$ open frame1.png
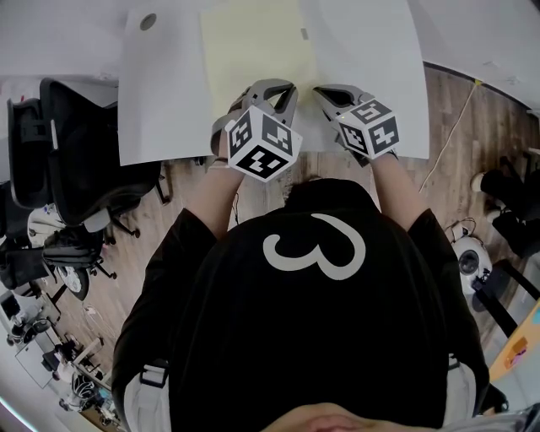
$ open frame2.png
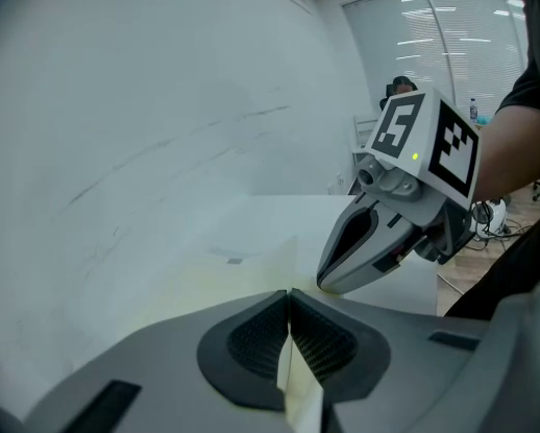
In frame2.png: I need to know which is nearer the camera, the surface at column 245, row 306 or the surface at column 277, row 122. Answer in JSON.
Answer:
{"result": "surface at column 245, row 306"}
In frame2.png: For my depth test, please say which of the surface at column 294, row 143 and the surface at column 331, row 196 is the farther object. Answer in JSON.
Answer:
{"result": "surface at column 294, row 143"}
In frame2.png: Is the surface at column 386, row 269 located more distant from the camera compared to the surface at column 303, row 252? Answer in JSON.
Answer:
{"result": false}
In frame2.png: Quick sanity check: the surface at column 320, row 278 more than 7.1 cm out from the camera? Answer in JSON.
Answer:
{"result": true}
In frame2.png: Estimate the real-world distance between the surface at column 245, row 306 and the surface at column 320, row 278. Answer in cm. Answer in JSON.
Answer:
{"result_cm": 9.0}
